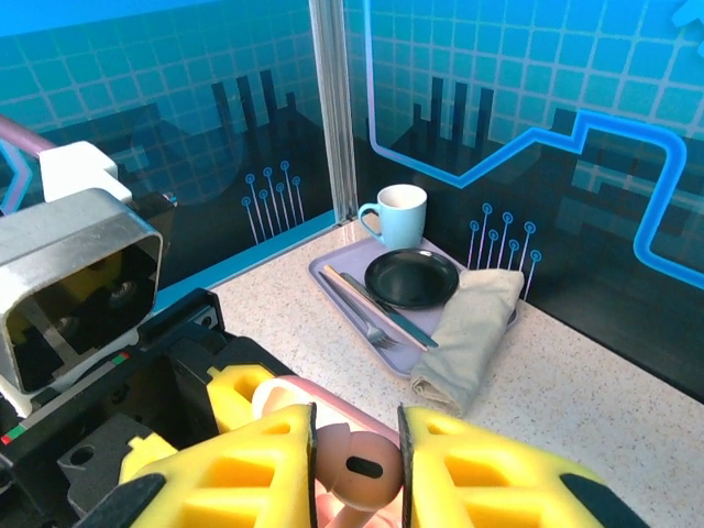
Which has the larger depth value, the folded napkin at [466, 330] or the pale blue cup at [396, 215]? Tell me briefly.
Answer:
The pale blue cup is the more distant one.
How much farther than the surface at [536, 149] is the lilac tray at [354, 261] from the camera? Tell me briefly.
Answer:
Roughly 21.7 centimetres.
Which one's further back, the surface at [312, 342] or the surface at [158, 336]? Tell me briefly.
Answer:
The surface at [312, 342] is the farther one.
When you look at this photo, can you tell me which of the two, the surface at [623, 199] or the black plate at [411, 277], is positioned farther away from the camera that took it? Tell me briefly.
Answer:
The black plate at [411, 277] is further.
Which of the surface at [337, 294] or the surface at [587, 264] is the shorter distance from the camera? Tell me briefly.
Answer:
It's the surface at [587, 264].
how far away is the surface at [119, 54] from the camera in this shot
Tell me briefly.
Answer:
Around 57.4 centimetres.
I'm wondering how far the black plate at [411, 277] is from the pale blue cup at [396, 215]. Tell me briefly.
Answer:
10.7 centimetres
